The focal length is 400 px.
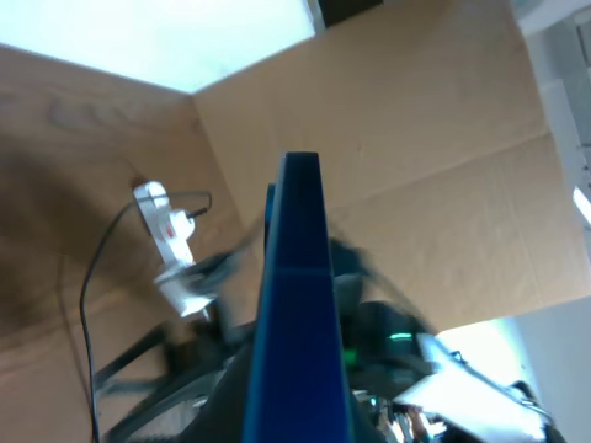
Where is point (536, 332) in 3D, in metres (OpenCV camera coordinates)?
(2.131, 0.986, 3.548)

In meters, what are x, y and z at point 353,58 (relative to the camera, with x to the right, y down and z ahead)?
(0.138, -0.384, 0.943)

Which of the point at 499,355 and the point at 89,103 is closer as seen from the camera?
the point at 89,103

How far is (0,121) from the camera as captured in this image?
448mm

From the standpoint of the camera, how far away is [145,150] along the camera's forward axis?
28.99 inches

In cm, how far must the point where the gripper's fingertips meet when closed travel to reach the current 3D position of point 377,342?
28.2

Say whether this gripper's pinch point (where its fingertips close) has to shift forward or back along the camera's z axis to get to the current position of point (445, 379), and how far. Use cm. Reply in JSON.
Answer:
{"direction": "forward", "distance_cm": 28.2}

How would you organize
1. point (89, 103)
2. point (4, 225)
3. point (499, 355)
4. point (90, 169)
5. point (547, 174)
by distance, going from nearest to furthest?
point (4, 225), point (90, 169), point (89, 103), point (547, 174), point (499, 355)

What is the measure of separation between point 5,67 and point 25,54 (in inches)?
1.98

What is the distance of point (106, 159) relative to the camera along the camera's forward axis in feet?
2.024

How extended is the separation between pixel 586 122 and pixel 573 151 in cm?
32.6

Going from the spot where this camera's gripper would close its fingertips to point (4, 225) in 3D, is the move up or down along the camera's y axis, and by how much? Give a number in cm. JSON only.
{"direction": "up", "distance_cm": 2.9}

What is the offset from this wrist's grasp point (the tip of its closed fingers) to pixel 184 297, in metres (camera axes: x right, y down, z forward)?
(-0.083, 0.024, 0.212)

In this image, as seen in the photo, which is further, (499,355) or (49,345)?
(499,355)

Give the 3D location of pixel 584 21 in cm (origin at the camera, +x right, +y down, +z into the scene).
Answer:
(199.7, -138.5, 277.6)

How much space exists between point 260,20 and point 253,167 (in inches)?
15.33

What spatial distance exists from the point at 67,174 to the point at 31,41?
177mm

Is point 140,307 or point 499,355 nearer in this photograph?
point 140,307

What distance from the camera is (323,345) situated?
0.066 metres

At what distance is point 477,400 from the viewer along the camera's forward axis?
39.3cm

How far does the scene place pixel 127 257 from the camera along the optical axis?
0.581 meters

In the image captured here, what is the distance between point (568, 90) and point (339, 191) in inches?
119.91

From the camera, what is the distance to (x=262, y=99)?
1004 mm

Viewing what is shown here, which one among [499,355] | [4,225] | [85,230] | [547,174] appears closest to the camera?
[4,225]

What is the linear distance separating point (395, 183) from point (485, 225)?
0.783 feet

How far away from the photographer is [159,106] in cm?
85.6

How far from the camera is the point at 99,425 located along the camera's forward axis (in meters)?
0.434
